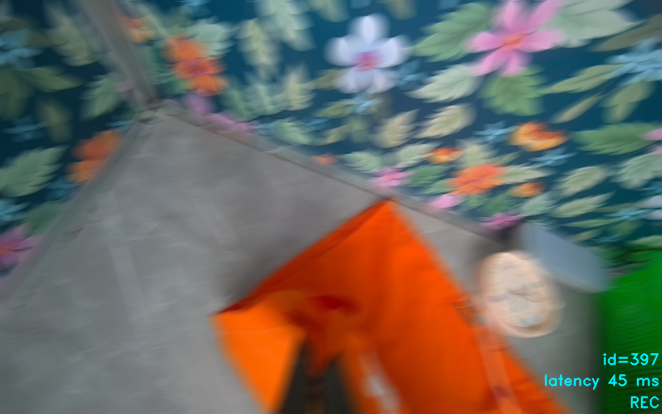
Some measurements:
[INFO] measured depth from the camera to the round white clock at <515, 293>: 38.1 cm.
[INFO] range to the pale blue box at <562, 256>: 42.0 cm.
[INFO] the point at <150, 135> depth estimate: 38.1 cm.
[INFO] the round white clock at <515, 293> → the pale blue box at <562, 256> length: 13.4 cm.
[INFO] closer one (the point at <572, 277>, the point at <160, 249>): The point at <160, 249>.
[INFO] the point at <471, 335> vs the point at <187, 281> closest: The point at <187, 281>.
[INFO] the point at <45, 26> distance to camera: 27.7 cm.
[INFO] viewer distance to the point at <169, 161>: 37.2 cm.
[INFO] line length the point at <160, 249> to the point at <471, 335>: 48.1 cm.
